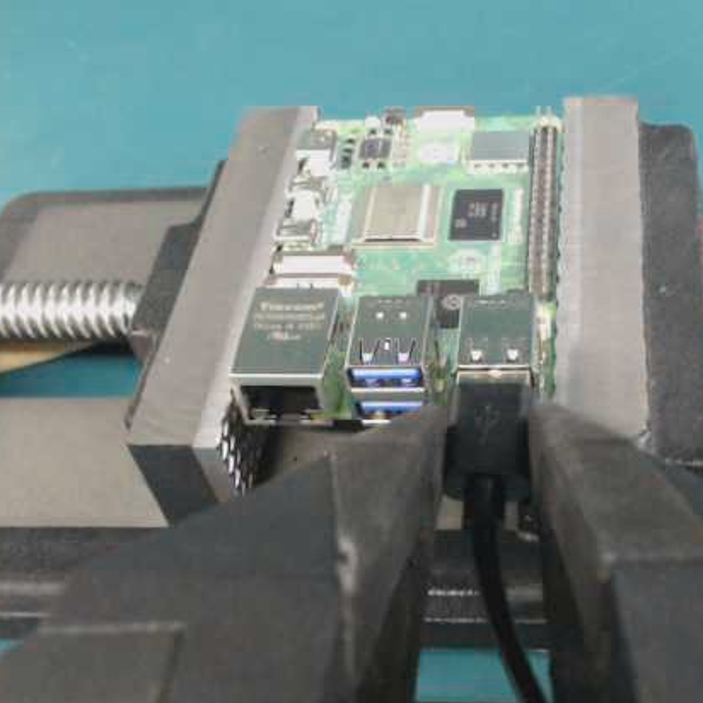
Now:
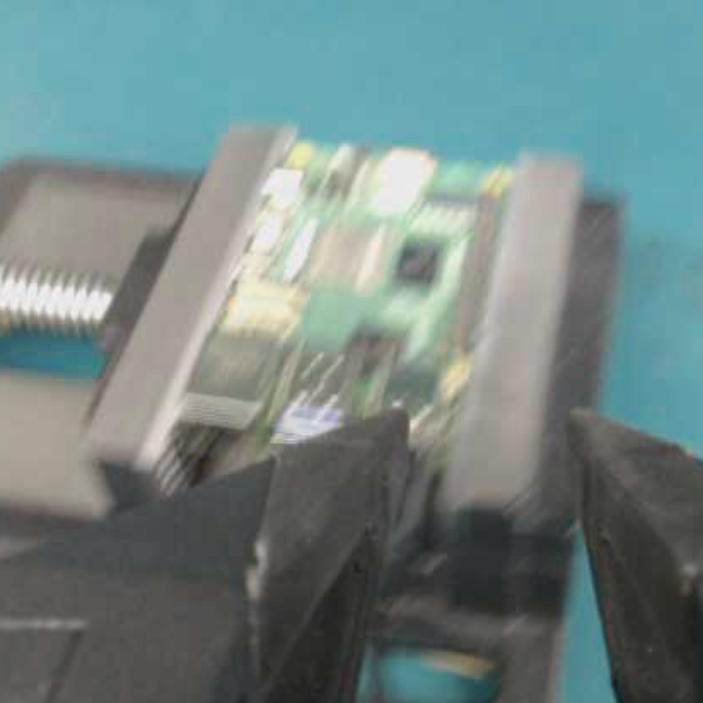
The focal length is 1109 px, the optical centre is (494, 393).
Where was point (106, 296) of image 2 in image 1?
[133, 296]
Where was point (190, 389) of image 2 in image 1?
[239, 371]
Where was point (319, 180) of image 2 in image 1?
[351, 150]
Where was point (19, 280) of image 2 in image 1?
[35, 295]
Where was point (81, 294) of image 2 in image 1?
[104, 299]
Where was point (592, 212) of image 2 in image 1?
[660, 142]
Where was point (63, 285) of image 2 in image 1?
[84, 294]
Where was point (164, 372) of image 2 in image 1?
[206, 363]
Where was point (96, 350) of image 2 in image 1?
[128, 379]
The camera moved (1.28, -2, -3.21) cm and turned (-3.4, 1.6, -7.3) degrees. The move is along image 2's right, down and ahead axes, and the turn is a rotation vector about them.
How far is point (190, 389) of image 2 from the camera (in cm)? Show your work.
In image 1: (239, 371)
Lens distortion: small
With the camera's turn undone = (239, 371) rotated by (3.4, -1.6, 7.3) degrees = (214, 270)
Parallax in y = 270 - 389 = -119 px
Pixels from centre = 270 - 393 = -123 px
Depth = (focal length * move down - pixels from centre * move ahead) / parallax = (1109 * (-2) - (-123) * (-3.21)) / (-119) = (-2218 - 394.83) / (-119) = -2612.83 / (-119) = 22.0 cm
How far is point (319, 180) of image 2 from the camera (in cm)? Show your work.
In image 1: (351, 150)
Lens distortion: small
With the camera's turn undone = (351, 150) rotated by (3.4, -1.6, 7.3) degrees = (354, 61)
Parallax in y = 61 - 180 = -119 px
Pixels from centre = 61 - 393 = -332 px
Depth = (focal length * move down - pixels from centre * move ahead) / parallax = (1109 * (-2) - (-332) * (-3.21)) / (-119) = (-2218 - 1065.72) / (-119) = -3283.72 / (-119) = 27.6 cm
